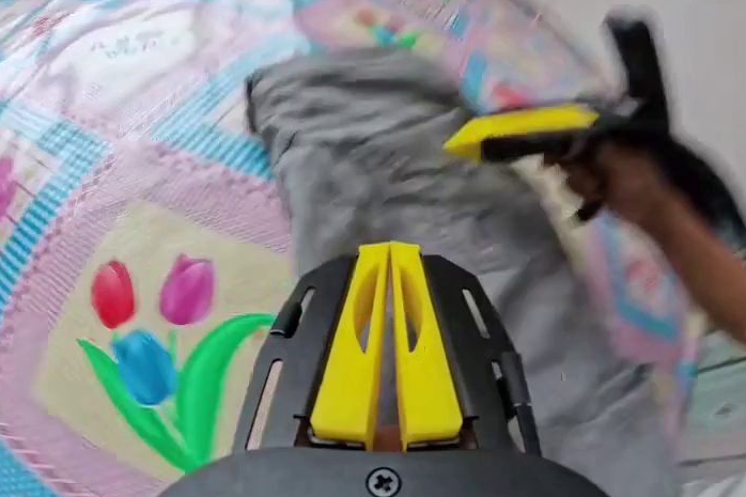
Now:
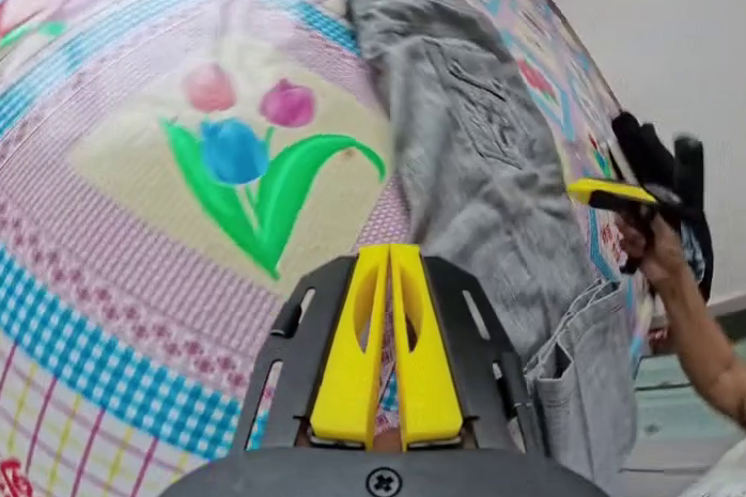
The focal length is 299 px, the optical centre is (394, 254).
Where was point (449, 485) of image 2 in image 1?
on the gripper
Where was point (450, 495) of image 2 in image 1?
on the gripper
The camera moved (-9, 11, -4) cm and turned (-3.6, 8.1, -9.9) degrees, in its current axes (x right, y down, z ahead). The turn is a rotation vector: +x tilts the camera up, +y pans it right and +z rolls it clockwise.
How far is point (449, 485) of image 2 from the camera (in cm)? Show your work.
Same point in image 1: it moves with the camera, so can't triangulate
Estimated depth ≈ 4.6 cm
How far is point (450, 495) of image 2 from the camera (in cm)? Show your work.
Same point in image 1: it moves with the camera, so can't triangulate
Estimated depth ≈ 4.5 cm
